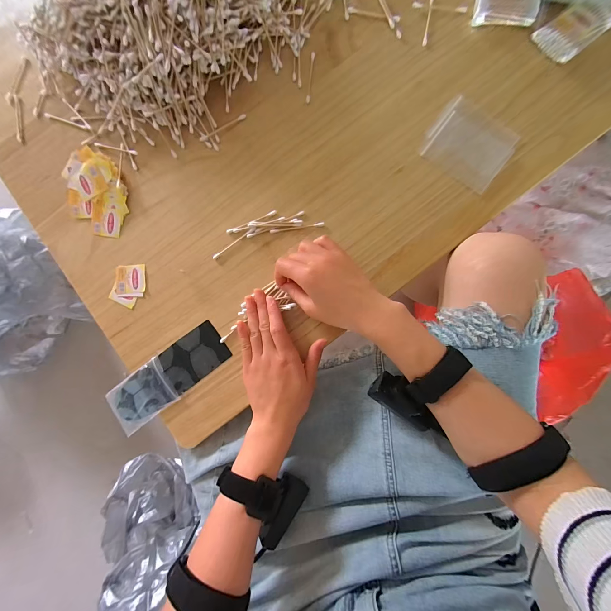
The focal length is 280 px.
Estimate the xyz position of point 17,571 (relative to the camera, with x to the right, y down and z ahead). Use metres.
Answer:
(-1.052, 0.972, 1.009)

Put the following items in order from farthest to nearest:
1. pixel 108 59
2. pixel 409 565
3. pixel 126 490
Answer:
pixel 126 490 → pixel 108 59 → pixel 409 565

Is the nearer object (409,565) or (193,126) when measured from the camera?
(409,565)

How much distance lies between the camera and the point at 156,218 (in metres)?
0.39

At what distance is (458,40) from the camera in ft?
1.22

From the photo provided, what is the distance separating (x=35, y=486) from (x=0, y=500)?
11.6 centimetres

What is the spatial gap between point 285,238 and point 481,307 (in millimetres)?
247

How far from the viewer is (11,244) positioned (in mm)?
882

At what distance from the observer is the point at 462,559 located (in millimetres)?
290

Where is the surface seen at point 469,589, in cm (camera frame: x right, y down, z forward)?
(16.5, 28.5, 27.7)

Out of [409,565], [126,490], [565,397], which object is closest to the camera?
[409,565]

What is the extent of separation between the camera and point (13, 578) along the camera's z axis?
1.00 metres

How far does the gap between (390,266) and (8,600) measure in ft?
5.74

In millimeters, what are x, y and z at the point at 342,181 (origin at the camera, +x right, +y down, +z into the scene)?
(50, -168, 372)

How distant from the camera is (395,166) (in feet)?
1.21

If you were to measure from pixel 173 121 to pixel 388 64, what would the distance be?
0.30 meters

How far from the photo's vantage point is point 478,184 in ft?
1.18

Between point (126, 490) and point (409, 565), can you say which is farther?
point (126, 490)

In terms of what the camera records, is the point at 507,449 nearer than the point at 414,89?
Yes

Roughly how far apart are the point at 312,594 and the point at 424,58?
0.67m

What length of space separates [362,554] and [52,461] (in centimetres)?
129.6

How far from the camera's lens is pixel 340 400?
370 millimetres

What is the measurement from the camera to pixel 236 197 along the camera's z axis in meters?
0.39
